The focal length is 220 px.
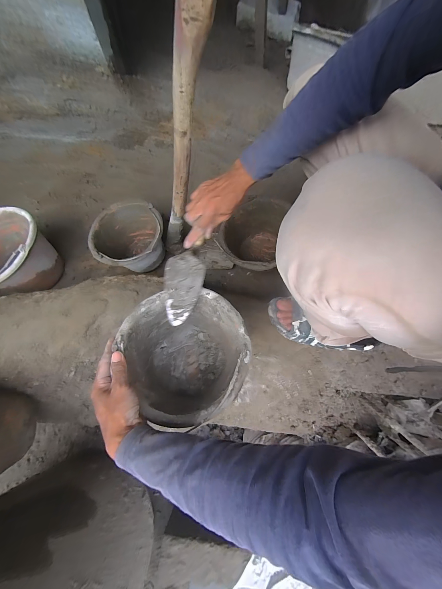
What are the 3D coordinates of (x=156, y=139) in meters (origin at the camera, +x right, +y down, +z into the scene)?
(-0.291, -0.697, 1.010)

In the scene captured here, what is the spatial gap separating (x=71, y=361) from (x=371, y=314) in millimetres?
674

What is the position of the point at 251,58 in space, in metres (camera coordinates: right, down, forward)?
(0.171, -1.310, 1.247)

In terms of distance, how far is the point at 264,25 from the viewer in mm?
1009

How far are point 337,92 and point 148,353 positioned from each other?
578mm

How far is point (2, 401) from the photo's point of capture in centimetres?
51.6

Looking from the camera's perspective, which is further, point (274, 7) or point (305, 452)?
point (274, 7)

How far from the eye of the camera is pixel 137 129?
1003mm

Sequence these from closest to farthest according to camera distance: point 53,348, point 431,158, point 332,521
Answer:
point 332,521 → point 431,158 → point 53,348

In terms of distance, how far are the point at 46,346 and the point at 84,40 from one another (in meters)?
1.018

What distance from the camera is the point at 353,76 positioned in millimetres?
310

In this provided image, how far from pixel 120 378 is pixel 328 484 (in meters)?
0.307

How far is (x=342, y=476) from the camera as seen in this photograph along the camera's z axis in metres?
0.220

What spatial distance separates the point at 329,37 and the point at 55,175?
1.179 metres

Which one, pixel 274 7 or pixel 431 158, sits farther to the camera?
pixel 274 7

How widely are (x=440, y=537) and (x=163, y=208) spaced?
1018mm

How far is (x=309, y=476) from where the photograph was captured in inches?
9.15

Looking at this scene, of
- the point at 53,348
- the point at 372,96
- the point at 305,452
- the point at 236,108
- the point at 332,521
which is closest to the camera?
the point at 332,521

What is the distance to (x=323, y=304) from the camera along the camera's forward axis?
0.223 meters

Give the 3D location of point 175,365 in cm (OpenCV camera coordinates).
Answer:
(-11.5, 17.7, 56.2)

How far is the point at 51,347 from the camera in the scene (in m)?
0.575

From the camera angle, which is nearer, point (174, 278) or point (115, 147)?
point (174, 278)

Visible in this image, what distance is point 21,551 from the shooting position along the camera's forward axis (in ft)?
1.259
